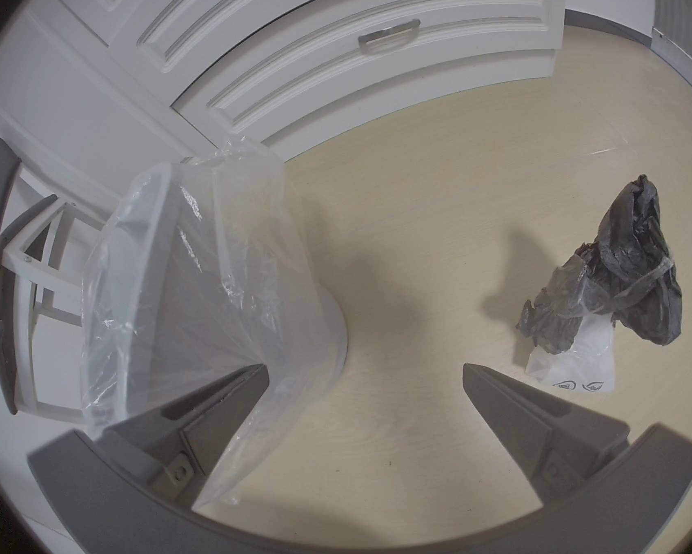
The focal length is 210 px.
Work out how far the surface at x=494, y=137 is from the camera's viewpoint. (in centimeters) about 26.2 centimetres
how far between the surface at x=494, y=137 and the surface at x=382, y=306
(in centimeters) about 33.9 centimetres
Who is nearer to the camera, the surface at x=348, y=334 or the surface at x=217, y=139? the surface at x=348, y=334
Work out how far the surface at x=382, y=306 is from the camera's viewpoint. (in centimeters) about 27.0 centimetres
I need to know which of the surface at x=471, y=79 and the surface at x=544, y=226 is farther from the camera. the surface at x=471, y=79
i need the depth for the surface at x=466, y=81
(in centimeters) about 29.0 centimetres
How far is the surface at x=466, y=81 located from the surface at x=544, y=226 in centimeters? about 34.9 centimetres
